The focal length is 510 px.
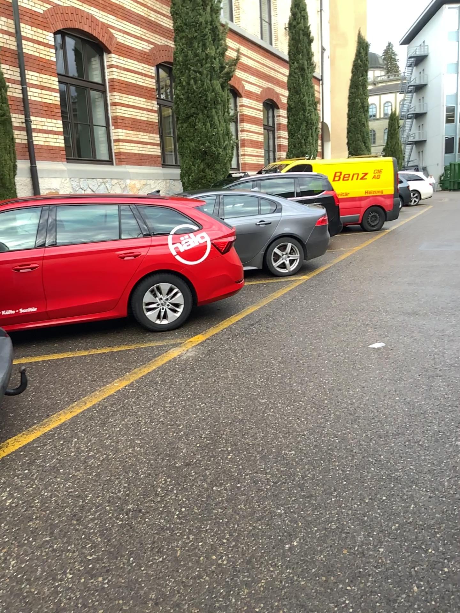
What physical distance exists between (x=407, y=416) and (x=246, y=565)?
1.64 metres

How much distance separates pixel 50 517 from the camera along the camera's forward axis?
7.97ft

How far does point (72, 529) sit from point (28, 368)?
7.27ft

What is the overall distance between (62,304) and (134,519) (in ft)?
9.90

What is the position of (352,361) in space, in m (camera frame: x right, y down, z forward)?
(1.03, 0.52, 4.26)

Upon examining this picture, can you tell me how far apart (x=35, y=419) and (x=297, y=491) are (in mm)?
1864

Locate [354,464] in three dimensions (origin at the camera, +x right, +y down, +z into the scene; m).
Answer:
(0.68, 0.89, 2.76)

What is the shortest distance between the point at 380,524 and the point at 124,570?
1133 millimetres

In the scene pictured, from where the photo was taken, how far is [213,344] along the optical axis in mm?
4848

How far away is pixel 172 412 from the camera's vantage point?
3.50 meters

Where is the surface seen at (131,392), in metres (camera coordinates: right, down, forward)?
(-0.73, 0.70, 3.83)

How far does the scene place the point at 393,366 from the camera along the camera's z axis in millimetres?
4098

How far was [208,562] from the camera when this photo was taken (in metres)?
2.11

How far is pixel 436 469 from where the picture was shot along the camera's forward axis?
106 inches

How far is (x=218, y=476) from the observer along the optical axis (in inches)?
106

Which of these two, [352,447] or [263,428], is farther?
[263,428]

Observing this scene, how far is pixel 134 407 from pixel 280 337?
6.06 ft

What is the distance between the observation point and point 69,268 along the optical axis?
4949mm

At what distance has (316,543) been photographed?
2186 mm
